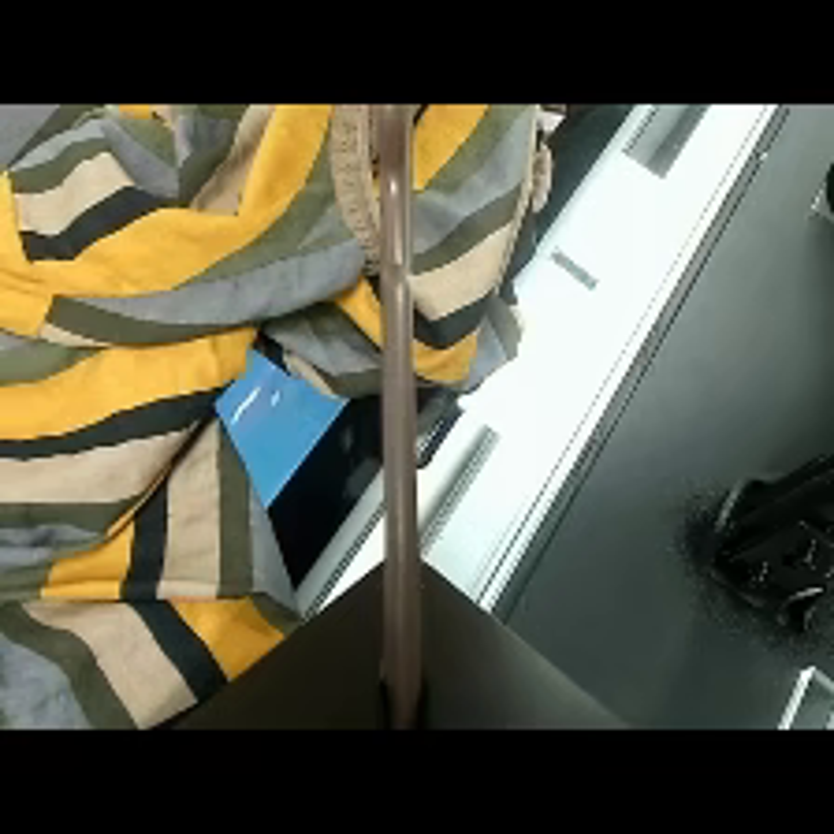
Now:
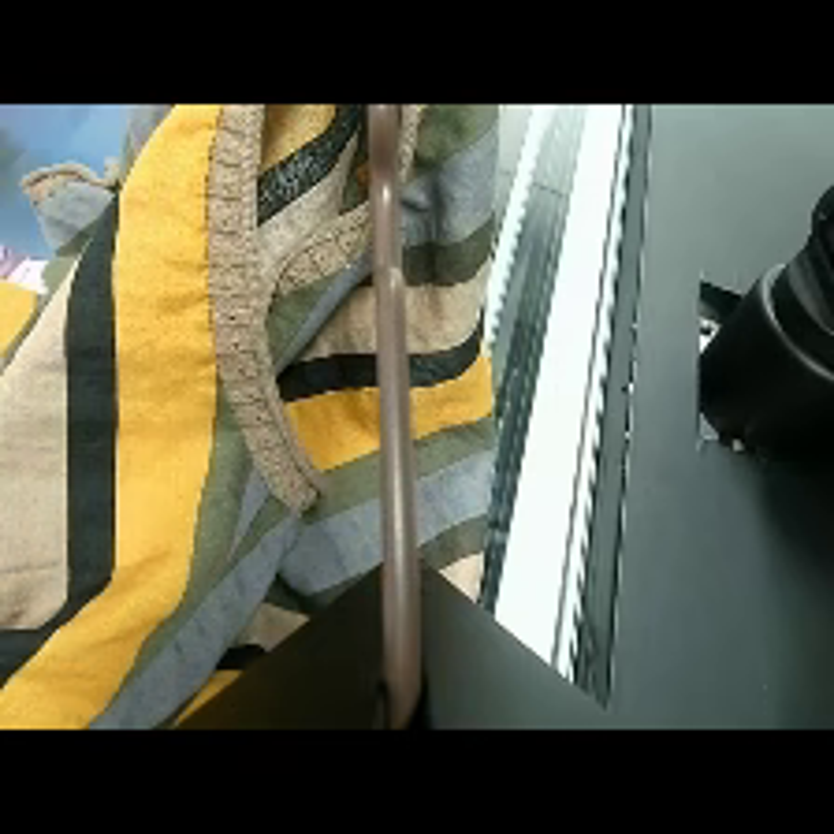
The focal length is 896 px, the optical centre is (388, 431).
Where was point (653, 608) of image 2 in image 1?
[714, 322]
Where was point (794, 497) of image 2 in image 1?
out of view
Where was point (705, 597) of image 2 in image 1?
[764, 327]
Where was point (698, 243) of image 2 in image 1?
out of view
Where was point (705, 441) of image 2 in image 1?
[817, 213]
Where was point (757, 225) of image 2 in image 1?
out of view
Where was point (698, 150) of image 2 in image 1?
out of view
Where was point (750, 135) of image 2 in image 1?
out of view
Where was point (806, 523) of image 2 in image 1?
out of view
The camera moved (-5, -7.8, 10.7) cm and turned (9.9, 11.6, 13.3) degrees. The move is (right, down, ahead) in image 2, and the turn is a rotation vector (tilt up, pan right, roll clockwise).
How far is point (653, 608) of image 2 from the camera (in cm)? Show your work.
In image 1: (714, 322)
Lens distortion: small
Corrected for the turn = (714, 322) rotated by (-9.9, -11.6, -13.3) degrees = (505, 431)
Parallax in y = 431 - 608 = -177 px
Pixels from centre = 431 - 431 = 0 px
Depth = (focal length * move down - pixels from centre * move ahead) / parallax = (896 * (-7.8) - 0 * 10.7) / (-177) = (-6988.8 - 0) / (-177) = -6988.8 / (-177) = 39.5 cm
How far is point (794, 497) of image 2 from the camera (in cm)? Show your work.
In image 1: out of view, so can't triangulate
Depth ≈ 45.0 cm
